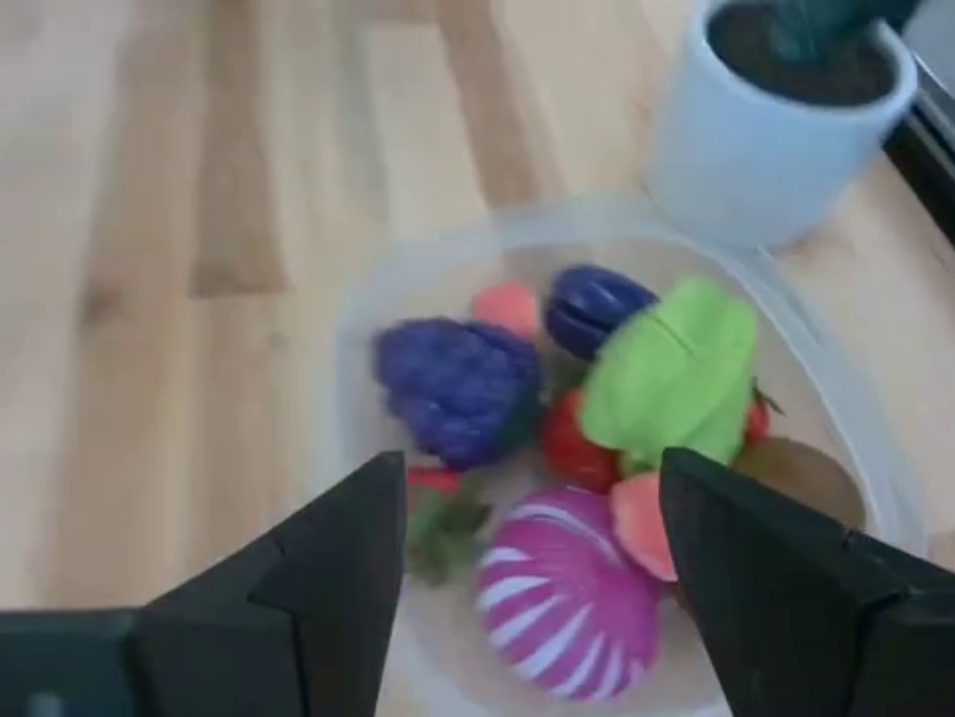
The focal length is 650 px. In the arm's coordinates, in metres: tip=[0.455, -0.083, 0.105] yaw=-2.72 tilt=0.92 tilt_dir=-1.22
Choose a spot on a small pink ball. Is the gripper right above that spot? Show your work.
Small pink ball: pixel (504, 305)
Going straight down, the gripper lands at: (486, 581)
Offset right in the image: about 0.008 m
Offset up in the image: about 0.098 m
Image right, in the arm's axes = (cos(yaw), sin(yaw)) = (cos(-2.72), sin(-2.72)) = (-0.912, -0.409)
Image up, in the arm's axes = (-sin(yaw), cos(yaw)) = (0.409, -0.912)
Move = offset right * image right + offset up * image up = 0.008 * (-0.912, -0.409) + 0.098 * (0.409, -0.912) = (0.033, -0.093) m
Goal = tip + move = (0.455, -0.083) + (0.033, -0.093) = (0.488, -0.176) m
Length of the move = sqrt(0.033^2 + (-0.093)^2) = 0.099 m
Lined up (within 0.02 m)? 0.099 >= 0.02, so no
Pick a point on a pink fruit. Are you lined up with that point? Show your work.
Pink fruit: pixel (566, 600)
Going straight down, the gripper lands at: (486, 581)
Offset right in the image: about 0.019 m
Offset up in the image: about -0.005 m
Image right, in the arm's axes = (cos(yaw), sin(yaw)) = (cos(-2.72), sin(-2.72)) = (-0.912, -0.409)
Image up, in the arm's axes = (-sin(yaw), cos(yaw)) = (0.409, -0.912)
Move = offset right * image right + offset up * image up = 0.019 * (-0.912, -0.409) + (-0.005) * (0.409, -0.912) = (-0.019, -0.003) m
Goal = tip + move = (0.455, -0.083) + (-0.019, -0.003) = (0.436, -0.086) m
Length of the move = sqrt((-0.019)^2 + (-0.003)^2) = 0.019 m
Lined up (within 0.02 m)? 0.019 < 0.02, so yes
